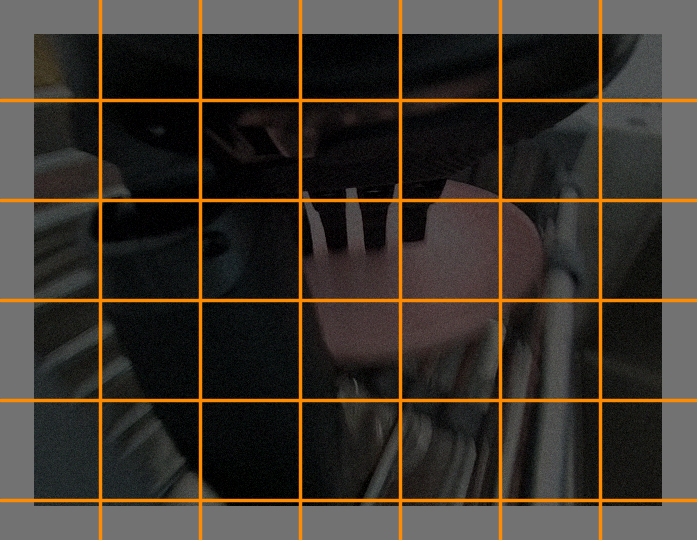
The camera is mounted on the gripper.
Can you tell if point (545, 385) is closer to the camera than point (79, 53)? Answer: no
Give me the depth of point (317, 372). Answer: 6.9 cm
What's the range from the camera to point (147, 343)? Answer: 5.0 cm
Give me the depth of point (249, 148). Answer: 5.5 cm
